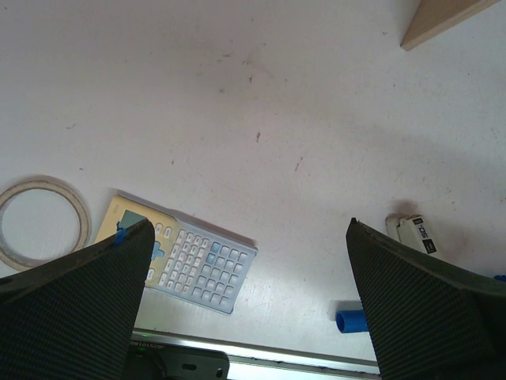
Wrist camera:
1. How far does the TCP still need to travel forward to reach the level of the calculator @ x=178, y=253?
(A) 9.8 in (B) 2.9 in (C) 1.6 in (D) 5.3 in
B
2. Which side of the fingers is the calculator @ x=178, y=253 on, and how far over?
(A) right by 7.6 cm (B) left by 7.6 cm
B
